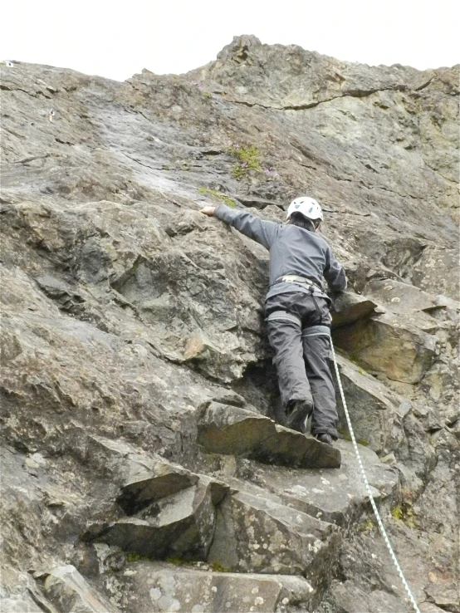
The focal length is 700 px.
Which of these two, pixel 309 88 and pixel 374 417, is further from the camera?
pixel 309 88

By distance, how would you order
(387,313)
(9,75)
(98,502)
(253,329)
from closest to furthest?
(98,502)
(253,329)
(387,313)
(9,75)

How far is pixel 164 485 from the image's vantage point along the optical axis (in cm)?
614

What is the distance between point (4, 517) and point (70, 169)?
6.06 m

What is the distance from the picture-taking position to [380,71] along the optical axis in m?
20.0

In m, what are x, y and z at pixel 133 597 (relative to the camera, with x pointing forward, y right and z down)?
(5.67, -0.78, 2.34)

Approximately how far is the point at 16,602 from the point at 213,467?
2.81 meters

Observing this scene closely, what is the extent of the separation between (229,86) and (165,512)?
14.8m

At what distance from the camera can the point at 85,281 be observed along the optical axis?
27.6ft

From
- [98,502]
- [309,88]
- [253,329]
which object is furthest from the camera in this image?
[309,88]

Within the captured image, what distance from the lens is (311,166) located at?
15945mm

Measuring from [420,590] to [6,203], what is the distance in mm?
6377

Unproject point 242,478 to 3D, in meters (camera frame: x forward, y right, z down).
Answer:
(7.29, 0.13, 1.78)

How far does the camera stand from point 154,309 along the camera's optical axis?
339 inches

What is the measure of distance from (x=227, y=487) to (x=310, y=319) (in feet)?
10.3

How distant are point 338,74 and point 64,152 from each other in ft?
34.1

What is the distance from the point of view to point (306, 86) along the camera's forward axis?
19.1m

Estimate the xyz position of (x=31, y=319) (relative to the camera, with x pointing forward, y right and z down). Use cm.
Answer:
(709, -200, 13)

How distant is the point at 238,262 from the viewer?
9.74 metres

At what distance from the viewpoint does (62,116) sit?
526 inches

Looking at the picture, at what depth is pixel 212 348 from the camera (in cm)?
827

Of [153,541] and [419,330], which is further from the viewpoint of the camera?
[419,330]
